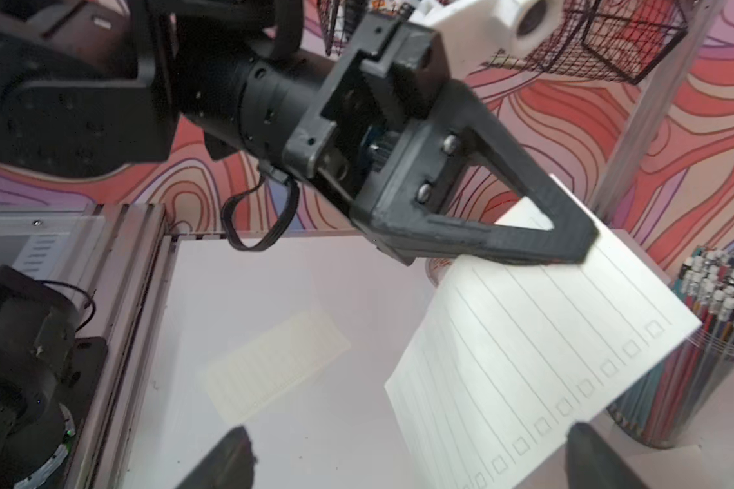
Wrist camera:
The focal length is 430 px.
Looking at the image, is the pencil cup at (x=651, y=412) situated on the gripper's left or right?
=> Should be right.
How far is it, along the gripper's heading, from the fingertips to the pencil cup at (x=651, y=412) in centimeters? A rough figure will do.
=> It's 24 centimeters.
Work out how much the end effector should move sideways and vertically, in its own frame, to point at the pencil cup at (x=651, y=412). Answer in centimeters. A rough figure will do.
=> It's 24 centimeters right and 28 centimeters down.
